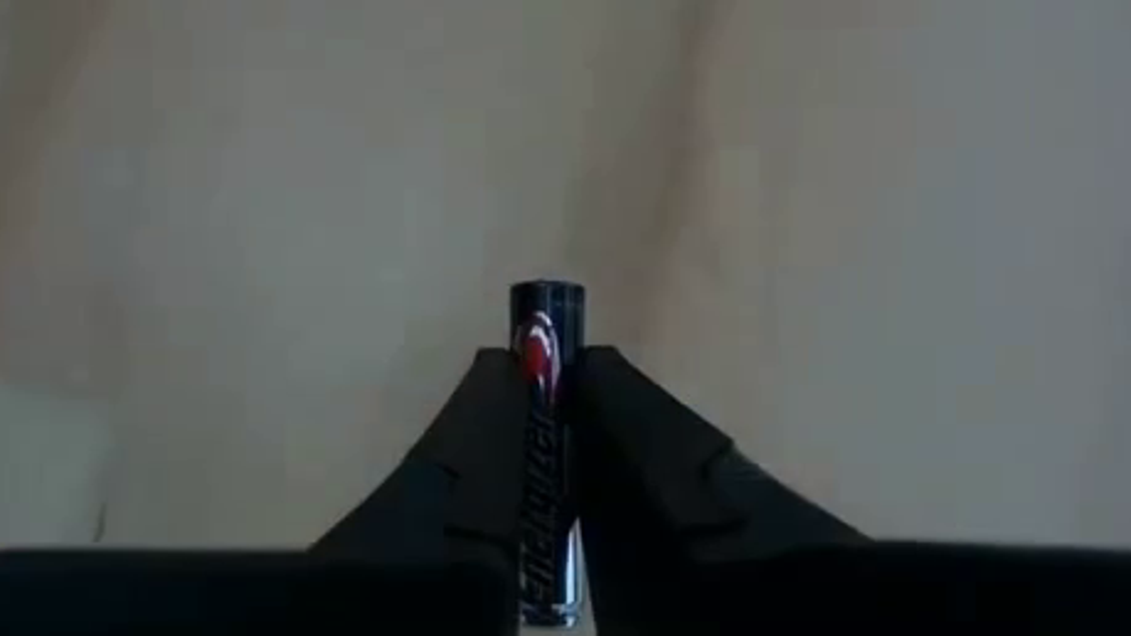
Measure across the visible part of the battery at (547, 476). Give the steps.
Real size: about 3.9 cm
Edge pixels: (547, 282), (547, 627)
Apparent size = 627 - 282 = 345 px
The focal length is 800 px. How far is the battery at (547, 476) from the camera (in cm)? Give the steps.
Depth = focal length * real size / apparent size = 800 * 3.9 / 345 = 9.0 cm
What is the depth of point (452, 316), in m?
0.153
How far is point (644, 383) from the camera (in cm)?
9.2
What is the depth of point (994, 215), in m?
0.164
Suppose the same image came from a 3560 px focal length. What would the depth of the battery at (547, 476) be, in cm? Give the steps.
Depth = focal length * real size / apparent size = 3560 * 3.9 / 345 = 40.2 cm
